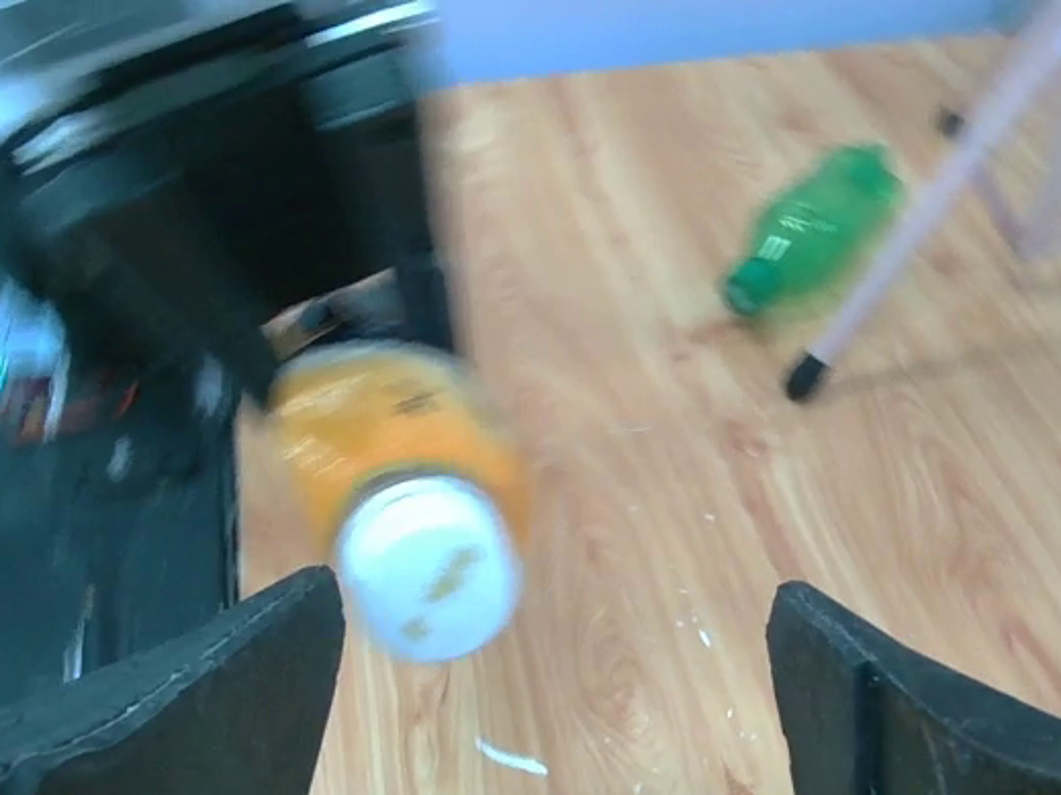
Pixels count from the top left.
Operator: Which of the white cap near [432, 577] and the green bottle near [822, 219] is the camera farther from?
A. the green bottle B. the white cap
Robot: A
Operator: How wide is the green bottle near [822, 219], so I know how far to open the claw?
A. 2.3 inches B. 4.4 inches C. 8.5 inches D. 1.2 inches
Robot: A
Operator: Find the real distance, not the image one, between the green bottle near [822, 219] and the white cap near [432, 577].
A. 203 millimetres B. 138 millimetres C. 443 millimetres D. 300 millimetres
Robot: C
